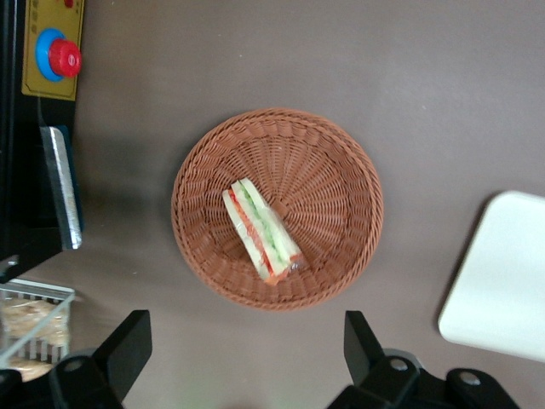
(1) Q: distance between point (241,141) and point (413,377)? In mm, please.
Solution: My estimate is 404 millimetres.
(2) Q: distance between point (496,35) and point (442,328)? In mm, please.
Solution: My estimate is 450 millimetres.
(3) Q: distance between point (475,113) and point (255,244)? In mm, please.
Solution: My estimate is 359 millimetres.
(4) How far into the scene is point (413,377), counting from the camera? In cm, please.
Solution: Around 9.8 centimetres.
